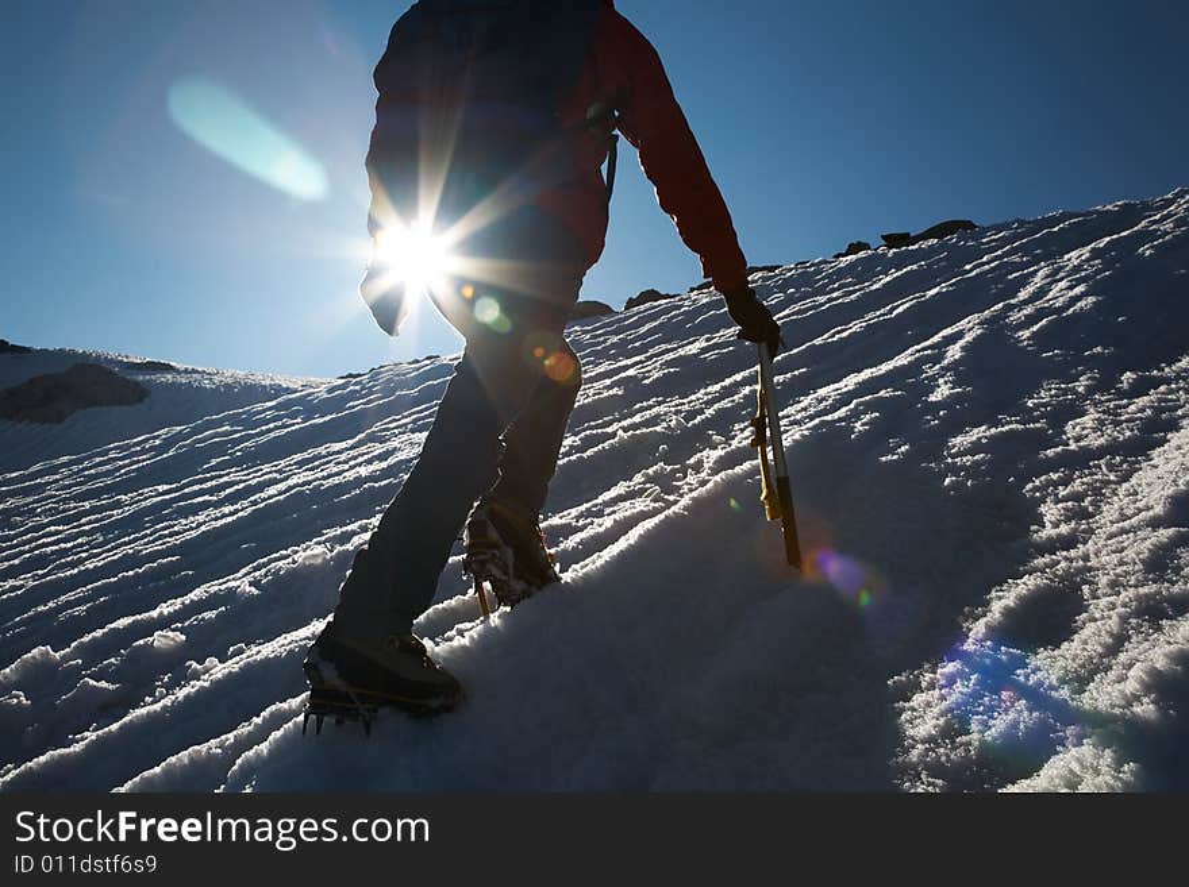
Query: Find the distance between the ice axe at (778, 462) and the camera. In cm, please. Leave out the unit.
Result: 167
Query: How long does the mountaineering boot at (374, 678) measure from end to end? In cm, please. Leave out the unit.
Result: 27
